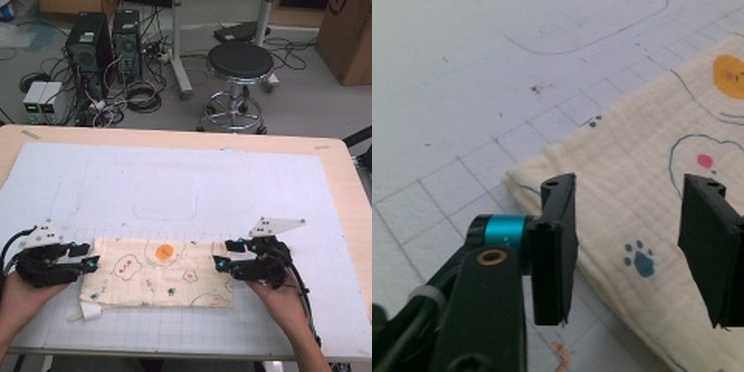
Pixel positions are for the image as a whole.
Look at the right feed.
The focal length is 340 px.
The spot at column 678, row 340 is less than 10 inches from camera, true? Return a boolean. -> True
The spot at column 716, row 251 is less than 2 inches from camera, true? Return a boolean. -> False
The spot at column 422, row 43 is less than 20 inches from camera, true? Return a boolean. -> True
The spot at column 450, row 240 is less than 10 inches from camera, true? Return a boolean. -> True
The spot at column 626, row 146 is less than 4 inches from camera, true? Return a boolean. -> False
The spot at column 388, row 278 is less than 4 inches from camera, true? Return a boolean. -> False
